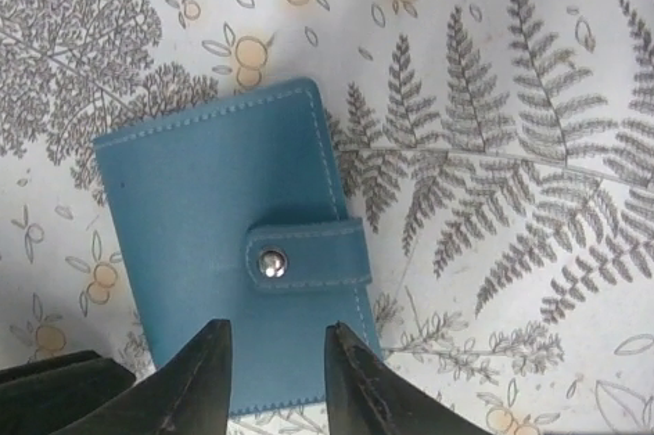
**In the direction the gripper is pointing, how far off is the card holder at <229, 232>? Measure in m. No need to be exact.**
0.05 m.

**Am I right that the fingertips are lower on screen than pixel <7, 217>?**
Yes.

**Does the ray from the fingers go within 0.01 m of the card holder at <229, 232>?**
No.

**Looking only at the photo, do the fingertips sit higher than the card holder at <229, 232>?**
No.

